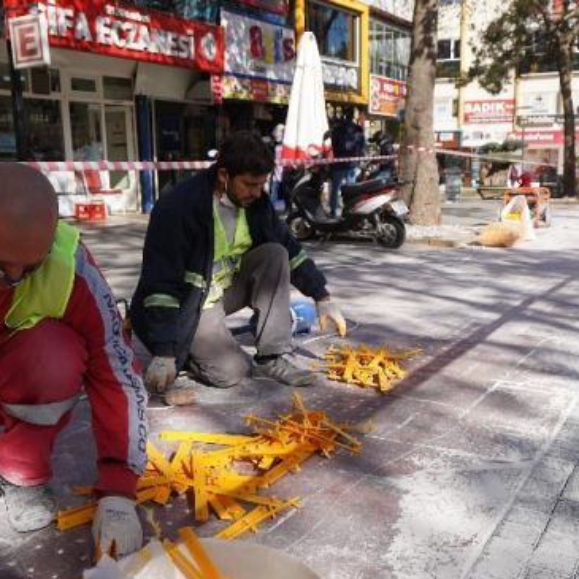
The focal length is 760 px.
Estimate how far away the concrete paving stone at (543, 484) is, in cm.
298.0
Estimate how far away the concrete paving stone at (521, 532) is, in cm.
261.3
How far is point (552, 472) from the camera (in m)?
3.13
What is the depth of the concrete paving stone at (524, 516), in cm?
272.1
